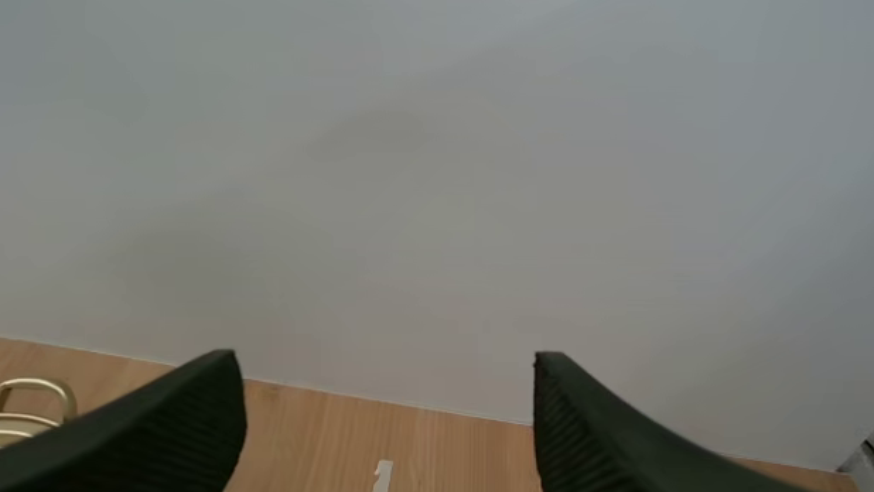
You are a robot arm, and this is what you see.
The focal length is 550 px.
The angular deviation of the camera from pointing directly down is 54 degrees.
